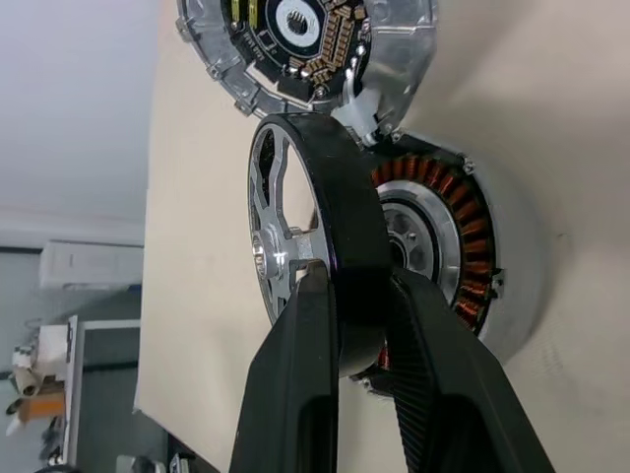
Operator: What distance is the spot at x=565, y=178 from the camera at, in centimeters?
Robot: Somewhere near 11.3 centimeters.
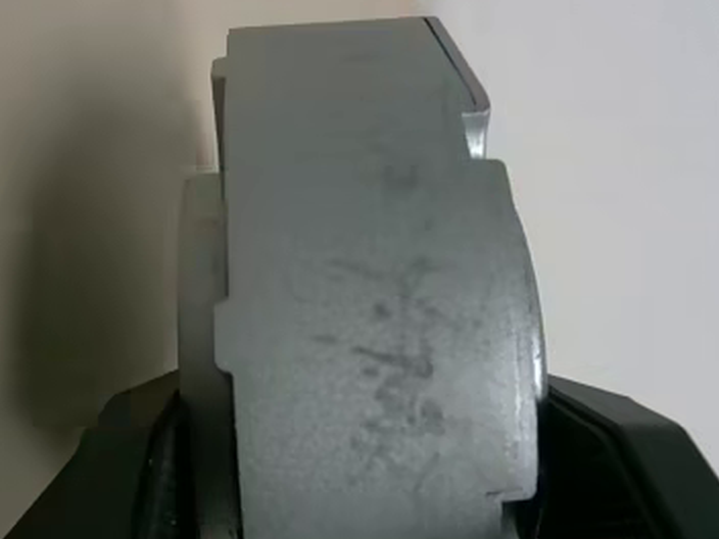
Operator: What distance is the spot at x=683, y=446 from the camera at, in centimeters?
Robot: Somewhere near 7.6 centimeters.
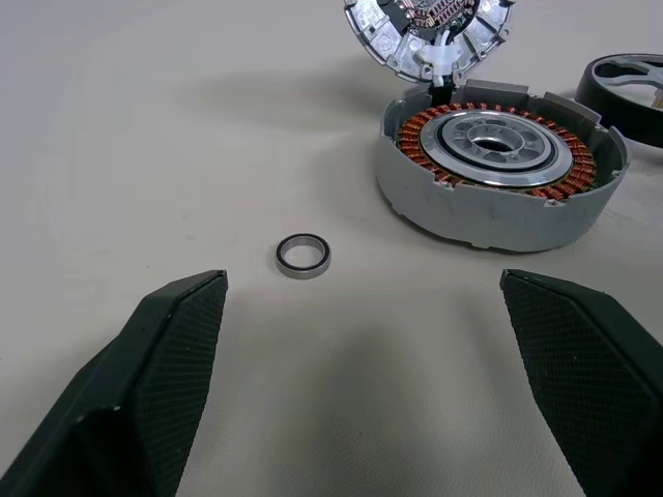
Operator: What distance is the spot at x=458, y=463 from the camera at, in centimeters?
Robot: Somewhere near 10.0 centimeters.
